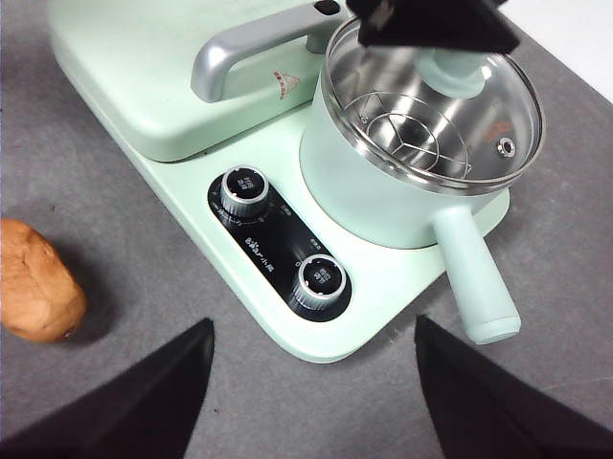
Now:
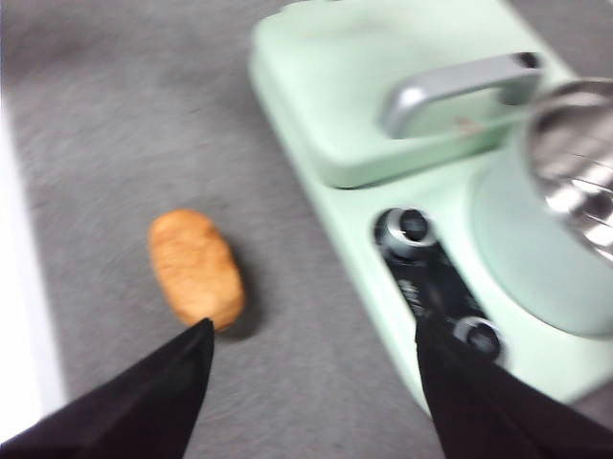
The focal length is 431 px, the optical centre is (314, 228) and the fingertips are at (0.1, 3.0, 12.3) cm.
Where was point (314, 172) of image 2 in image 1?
[138, 150]
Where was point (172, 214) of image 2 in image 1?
out of view
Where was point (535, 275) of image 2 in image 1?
[360, 205]
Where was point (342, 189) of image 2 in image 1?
[171, 163]
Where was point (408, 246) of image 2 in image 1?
[247, 205]
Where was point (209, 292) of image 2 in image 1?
[39, 300]
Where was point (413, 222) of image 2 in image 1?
[248, 180]
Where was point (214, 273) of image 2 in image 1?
[41, 278]
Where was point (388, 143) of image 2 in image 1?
[207, 108]
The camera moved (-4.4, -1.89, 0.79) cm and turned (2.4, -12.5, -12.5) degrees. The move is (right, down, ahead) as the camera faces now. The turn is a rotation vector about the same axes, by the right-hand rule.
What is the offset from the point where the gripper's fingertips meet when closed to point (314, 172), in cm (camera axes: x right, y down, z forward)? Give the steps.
In image 1: (138, 150)
Lens distortion: small
Corrected for the turn = (138, 150) rotated by (-2.4, 12.5, 12.5) degrees = (258, 148)
Parallax in x = 258 - 314 = -56 px
Pixels from centre = 258 - 314 = -56 px
Depth = (focal length * move right - pixels from centre * move ahead) / parallax = (431 * (-4.4) - (-56) * 0.79) / (-56) = (-1896.4 - (-44.24)) / (-56) = -1852.16 / (-56) = 33.1 cm
Right of the camera = (x - centre x) * depth / focal length = (314 - 314) * 33.1 / 431 = 0.0 cm
Down from the camera = (y - centre y) * depth / focal length = (172 - 228) * 33.1 / 431 = -4.3 cm
From the fingertips = (right, down, depth) - fingertips = (0.0, -4.3, 33.1) - (0.1, 3.0, 12.3) = (-0.1, -7.3, 20.8) cm
Is that point where the fingertips would close? no
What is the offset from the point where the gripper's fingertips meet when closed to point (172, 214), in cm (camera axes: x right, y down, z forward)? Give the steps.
In image 1: out of view, so can't triangulate
Depth ≈ 31.3 cm
Right of the camera = (x - centre x) * depth / focal length = (172 - 314) * 31.3 / 431 = -10.3 cm
Down from the camera = (y - centre y) * depth / focal length = (214 - 228) * 31.3 / 431 = -1.0 cm
From the fingertips = (right, down, depth) - fingertips = (-10.3, -1.0, 31.3) - (0.1, 3.0, 12.3) = (-10.4, -4.0, 19.0) cm
Is that point where the fingertips would close? no
